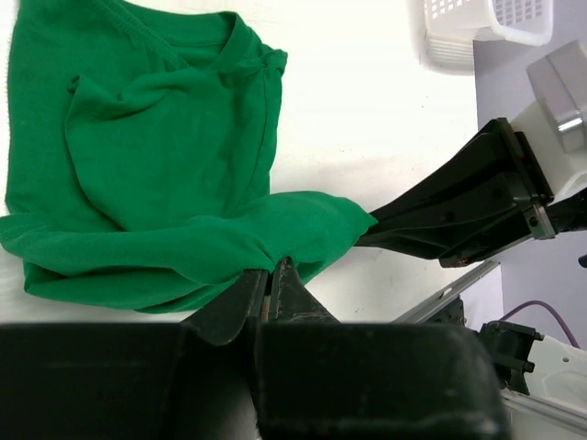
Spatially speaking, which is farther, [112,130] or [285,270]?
[112,130]

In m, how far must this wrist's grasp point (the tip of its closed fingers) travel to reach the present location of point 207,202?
0.182

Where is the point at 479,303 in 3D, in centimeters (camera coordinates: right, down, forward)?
(37.7, 15.7, 69.9)

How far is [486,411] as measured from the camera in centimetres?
3.0

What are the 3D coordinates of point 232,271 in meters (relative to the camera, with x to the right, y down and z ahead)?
(-0.021, 0.019, 0.140)

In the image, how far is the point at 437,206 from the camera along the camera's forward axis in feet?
0.799

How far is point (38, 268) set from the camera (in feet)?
0.717

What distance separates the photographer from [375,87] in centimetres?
47.1

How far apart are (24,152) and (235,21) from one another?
20.1cm

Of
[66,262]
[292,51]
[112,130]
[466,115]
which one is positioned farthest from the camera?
[466,115]

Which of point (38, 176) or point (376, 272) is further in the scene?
point (376, 272)

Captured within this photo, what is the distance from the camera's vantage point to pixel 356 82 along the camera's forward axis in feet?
1.461

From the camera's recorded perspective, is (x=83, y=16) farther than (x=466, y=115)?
No

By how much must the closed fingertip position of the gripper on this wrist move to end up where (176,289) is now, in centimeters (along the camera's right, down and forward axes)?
(-5.2, 1.8, 3.9)

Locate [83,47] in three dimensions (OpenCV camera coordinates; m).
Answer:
(-0.143, -0.124, 0.250)

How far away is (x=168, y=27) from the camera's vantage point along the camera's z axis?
0.287 meters

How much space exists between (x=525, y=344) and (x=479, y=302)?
24.3cm

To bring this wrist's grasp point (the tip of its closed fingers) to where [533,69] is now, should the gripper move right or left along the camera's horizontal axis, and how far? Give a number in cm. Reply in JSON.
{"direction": "right", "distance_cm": 13.2}

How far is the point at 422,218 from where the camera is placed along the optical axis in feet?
0.818

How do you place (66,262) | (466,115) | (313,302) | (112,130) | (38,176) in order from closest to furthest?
(313,302), (66,262), (38,176), (112,130), (466,115)

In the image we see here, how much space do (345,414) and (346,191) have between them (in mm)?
420

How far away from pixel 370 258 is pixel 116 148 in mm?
334

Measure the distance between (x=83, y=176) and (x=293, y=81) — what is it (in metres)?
0.232

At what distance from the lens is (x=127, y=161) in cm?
27.1

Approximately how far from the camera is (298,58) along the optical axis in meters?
0.385

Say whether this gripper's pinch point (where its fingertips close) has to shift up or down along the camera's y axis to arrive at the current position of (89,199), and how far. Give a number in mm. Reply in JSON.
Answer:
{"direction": "up", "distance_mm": 34}

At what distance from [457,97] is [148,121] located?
542mm
